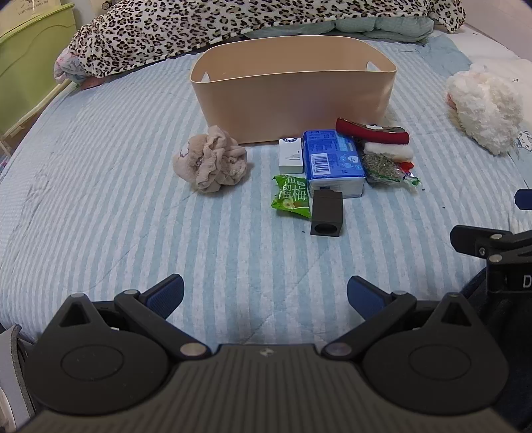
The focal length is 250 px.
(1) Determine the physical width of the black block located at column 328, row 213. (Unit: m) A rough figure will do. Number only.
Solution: 0.03
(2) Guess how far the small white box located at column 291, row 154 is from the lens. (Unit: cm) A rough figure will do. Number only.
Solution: 33
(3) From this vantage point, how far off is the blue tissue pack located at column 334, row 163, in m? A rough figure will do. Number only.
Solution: 0.28
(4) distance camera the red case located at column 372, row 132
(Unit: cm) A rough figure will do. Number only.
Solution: 29
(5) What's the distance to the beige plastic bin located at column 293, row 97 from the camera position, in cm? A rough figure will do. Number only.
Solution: 29
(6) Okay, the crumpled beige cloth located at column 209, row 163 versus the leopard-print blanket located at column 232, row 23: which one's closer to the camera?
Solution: crumpled beige cloth
